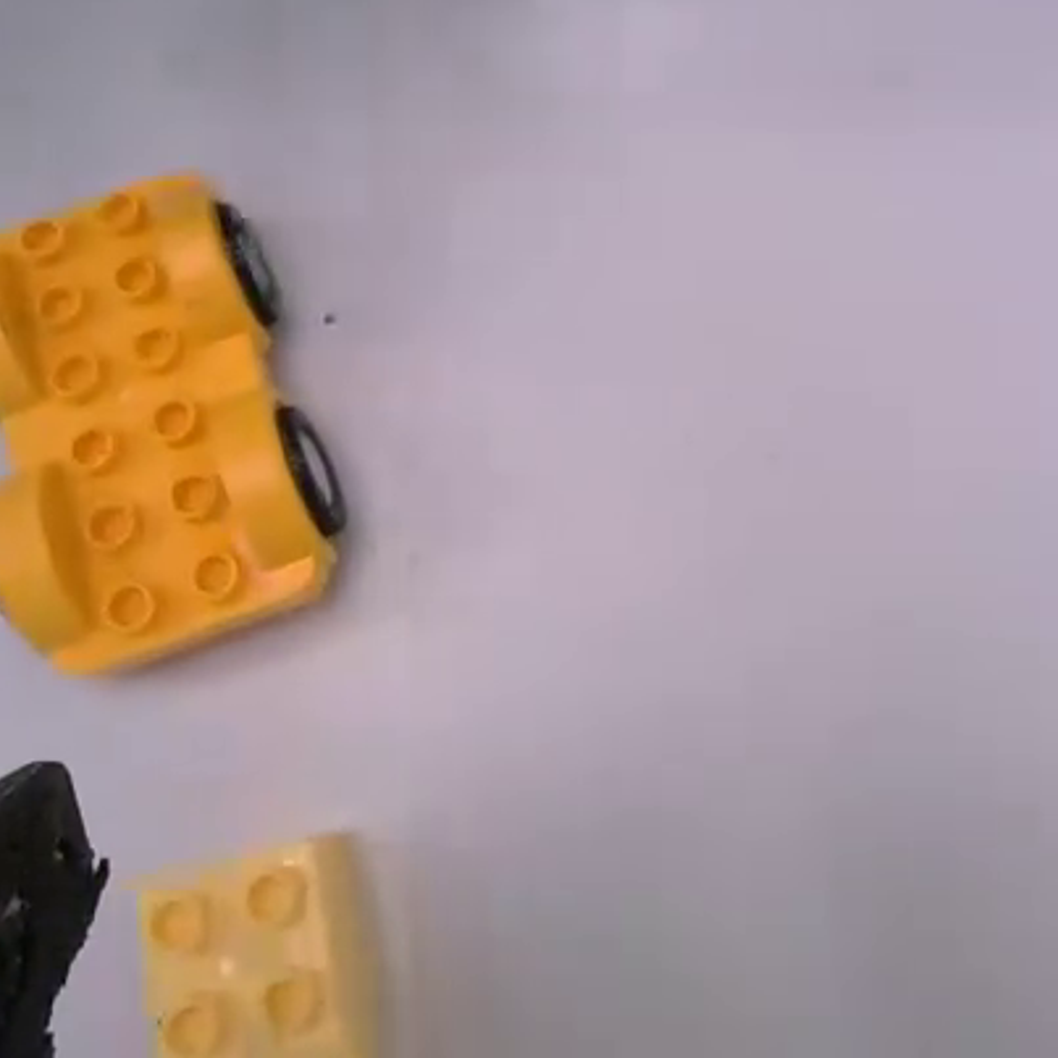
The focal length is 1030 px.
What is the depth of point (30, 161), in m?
0.238
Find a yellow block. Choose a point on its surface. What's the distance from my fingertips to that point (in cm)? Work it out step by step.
Where the fingertips would meet: pixel (588, 817), depth ≈ 9.5 cm
Yellow block: pixel (253, 941), depth ≈ 16.8 cm
Forward = object depth - fingertip depth = 16.8 - 9.5 = 7.3 cm
Right of the fingertips ≈ -5.4 cm
Down from the fingertips ≈ 4.8 cm
Straight-line distance = √(forward² + right² + down²) = √(7.3² + (-5.4)² + 4.8²) = 10.3 cm
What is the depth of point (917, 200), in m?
0.228
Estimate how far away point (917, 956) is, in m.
0.183
